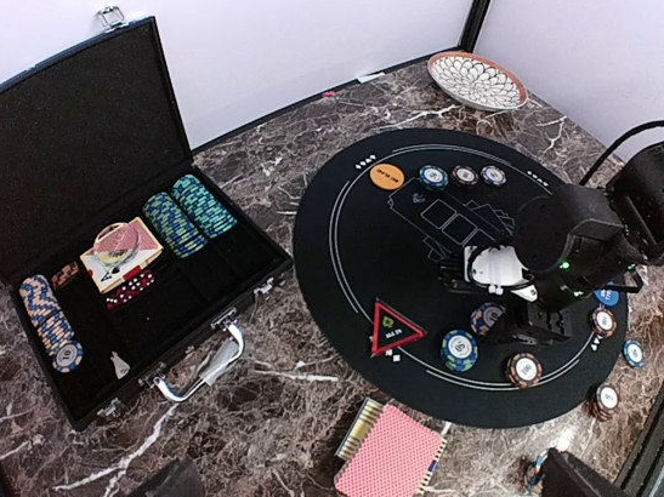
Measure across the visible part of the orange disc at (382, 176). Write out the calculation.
Actual size ≈ 4.8 cm
Opposite edges: (370, 176), (403, 176)
Size in pixels = 403 - 370 = 33 px
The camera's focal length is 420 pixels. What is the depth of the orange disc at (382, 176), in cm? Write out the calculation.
Distance = focal length * actual size / size in pixels = 420 * 4.8 / 33 = 61.1 cm
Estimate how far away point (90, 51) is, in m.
0.34
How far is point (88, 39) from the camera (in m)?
0.35
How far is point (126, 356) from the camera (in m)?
0.38
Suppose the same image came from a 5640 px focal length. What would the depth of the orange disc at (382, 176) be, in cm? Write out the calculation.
Distance = focal length * actual size / size in pixels = 5640 * 4.8 / 33 = 820.4 cm
